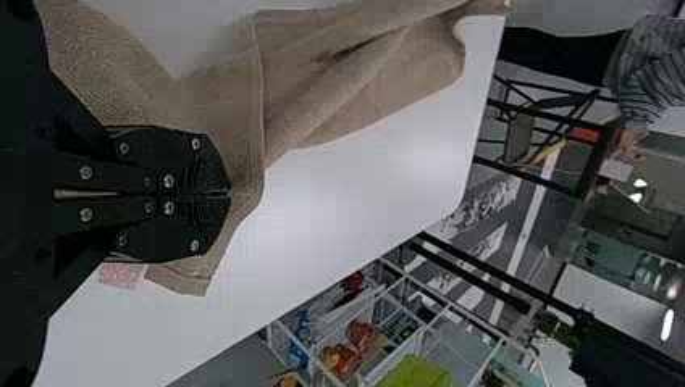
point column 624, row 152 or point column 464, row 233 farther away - Point column 464, row 233.
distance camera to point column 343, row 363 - 1.517 m.
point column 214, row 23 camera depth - 0.316 m.
